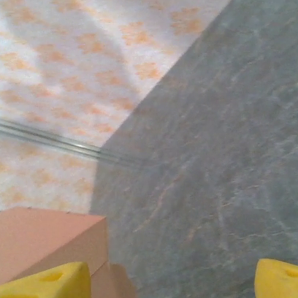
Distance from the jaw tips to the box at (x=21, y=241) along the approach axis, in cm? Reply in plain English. The box at (x=21, y=241) lies ahead of the gripper tips, along the gripper axis, by 8.5 cm.
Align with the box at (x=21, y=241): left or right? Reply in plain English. Relative to my fingers, the box at (x=21, y=241) is on my left.
